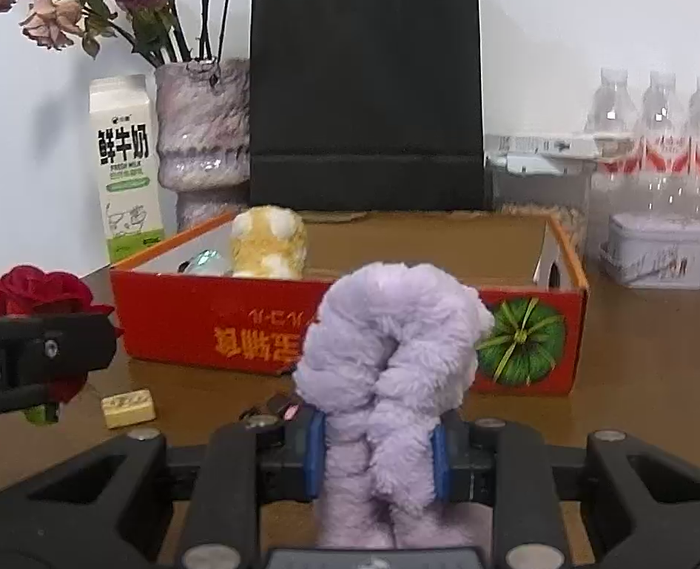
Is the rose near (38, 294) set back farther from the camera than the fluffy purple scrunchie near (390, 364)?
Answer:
yes
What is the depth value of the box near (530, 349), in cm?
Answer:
31.0 centimetres
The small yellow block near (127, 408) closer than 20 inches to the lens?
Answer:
yes
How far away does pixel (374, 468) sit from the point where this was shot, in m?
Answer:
0.109 metres
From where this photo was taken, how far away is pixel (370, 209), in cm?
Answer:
56.3 centimetres
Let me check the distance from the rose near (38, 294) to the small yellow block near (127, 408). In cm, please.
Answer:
16.6 centimetres
